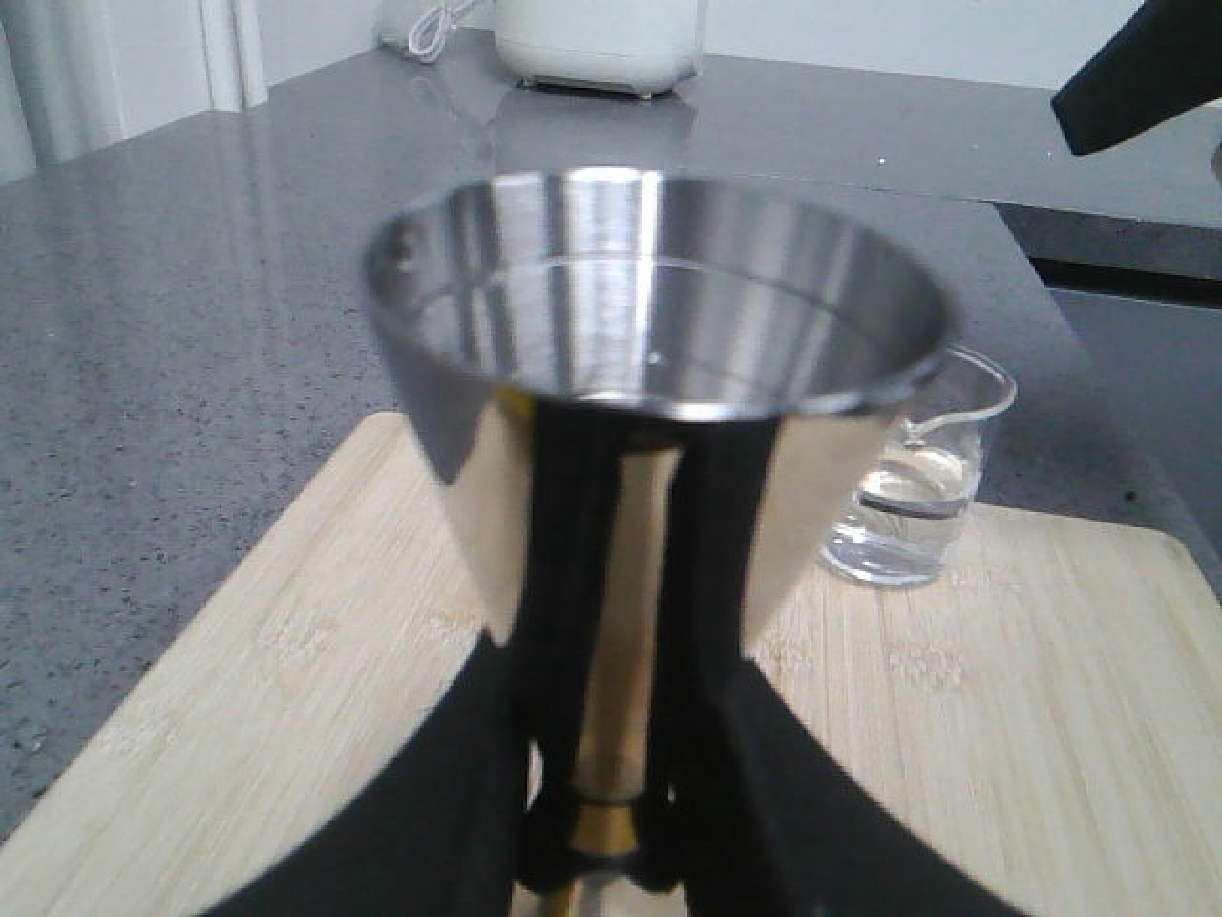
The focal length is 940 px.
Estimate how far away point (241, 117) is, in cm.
74.8
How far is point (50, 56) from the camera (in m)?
0.60
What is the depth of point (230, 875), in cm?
18.2
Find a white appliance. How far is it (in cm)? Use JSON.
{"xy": [621, 46], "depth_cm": 90.0}
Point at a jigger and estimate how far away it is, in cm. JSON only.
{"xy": [655, 371], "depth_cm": 9.5}
